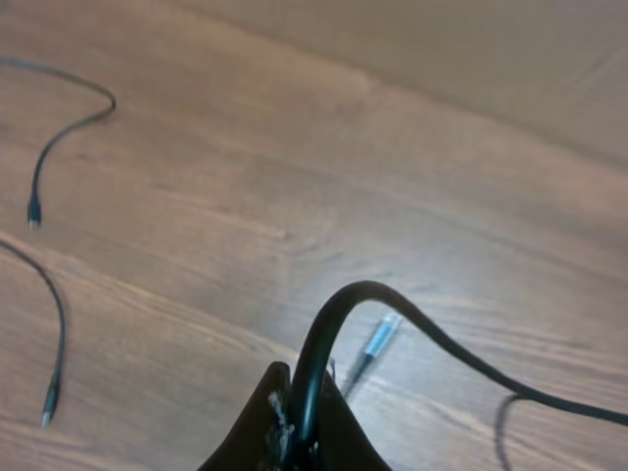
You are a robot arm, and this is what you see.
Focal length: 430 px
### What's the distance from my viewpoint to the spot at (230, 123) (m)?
I'd say 0.542 meters.

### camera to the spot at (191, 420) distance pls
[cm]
Estimated at 43.5 centimeters.

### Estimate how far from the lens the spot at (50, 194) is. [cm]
The spot at (50, 194) sits about 49.3 centimeters away.

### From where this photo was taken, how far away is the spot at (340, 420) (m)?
It's roughly 0.067 meters from the lens.

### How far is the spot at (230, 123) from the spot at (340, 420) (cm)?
Straight line: 51.7 centimeters.

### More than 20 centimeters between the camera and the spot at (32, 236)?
yes

